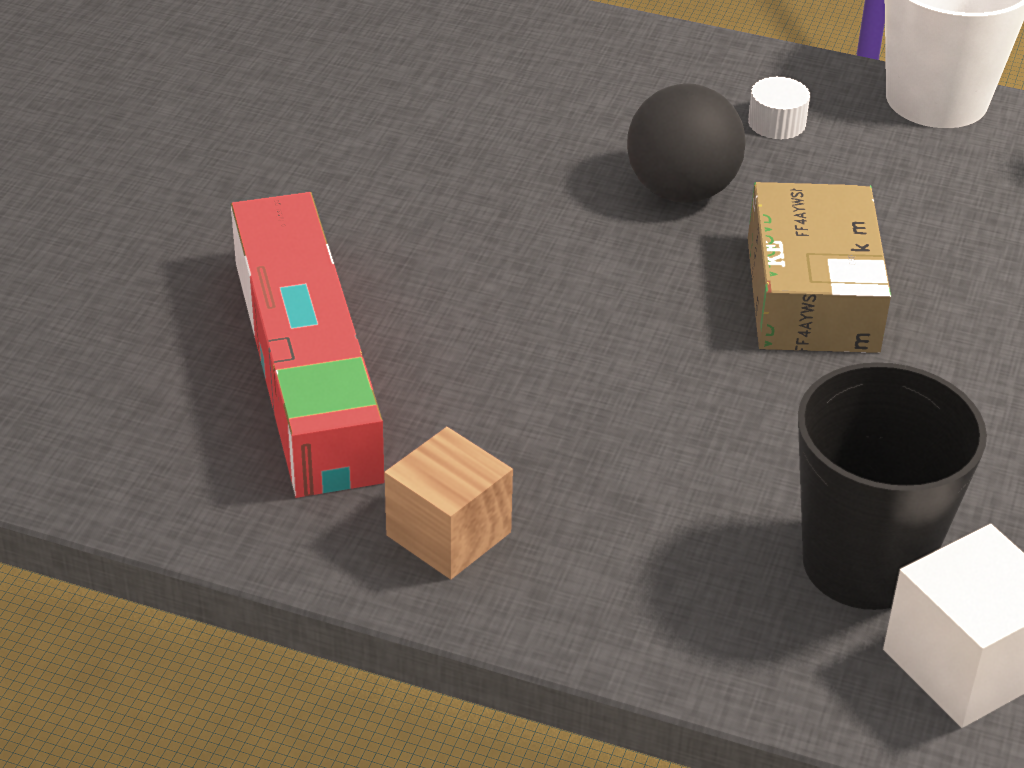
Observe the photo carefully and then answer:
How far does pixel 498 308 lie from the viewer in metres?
1.101

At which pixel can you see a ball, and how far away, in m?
(686, 143), 1.127 m

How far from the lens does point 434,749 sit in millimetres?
1865

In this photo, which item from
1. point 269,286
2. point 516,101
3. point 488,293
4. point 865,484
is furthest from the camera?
point 516,101

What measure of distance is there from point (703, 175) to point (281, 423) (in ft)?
0.945

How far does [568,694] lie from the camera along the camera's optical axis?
2.978 feet

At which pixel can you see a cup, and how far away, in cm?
(884, 446), 95.9 cm

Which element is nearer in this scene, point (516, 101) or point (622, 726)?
point (622, 726)

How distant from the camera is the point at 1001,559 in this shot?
89.8 centimetres

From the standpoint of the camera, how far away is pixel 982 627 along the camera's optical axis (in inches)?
34.18

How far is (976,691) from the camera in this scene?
881 mm

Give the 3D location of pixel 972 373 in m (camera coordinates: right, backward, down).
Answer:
(0.239, -1.069, -0.005)

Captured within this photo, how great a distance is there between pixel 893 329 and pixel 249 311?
1.121 ft

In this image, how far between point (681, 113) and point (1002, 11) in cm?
20.1

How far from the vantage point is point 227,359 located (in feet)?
3.496

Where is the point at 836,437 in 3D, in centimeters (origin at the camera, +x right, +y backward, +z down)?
(15.0, -95.2, 2.5)

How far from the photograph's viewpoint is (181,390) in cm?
104.7

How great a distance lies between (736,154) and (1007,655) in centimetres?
37.0

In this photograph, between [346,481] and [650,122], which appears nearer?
[346,481]
